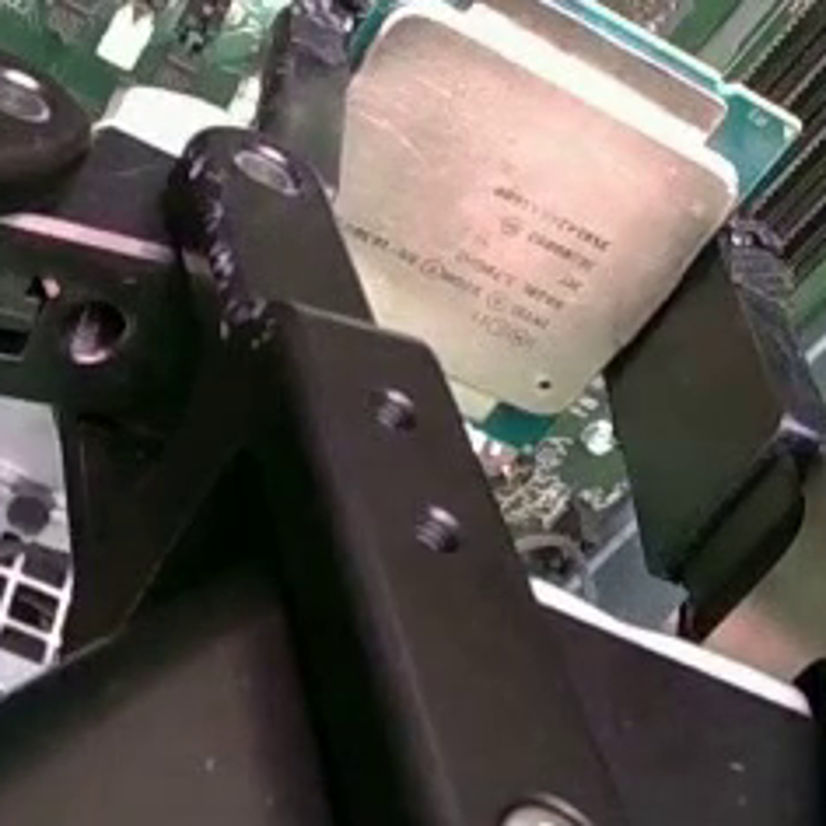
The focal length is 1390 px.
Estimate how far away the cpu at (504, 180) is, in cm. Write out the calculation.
True size ≈ 4.2 cm
Edges: (348, 85), (674, 284)
Size in pixels = sqrt((674 - 348)^2 + (284 - 85)^2) = 382 px
Distance = focal length * true size / size in pixels = 1390 * 4.2 / 382 = 15.3 cm
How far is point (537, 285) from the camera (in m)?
0.151
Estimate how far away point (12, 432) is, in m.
0.328
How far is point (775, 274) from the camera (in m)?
0.149
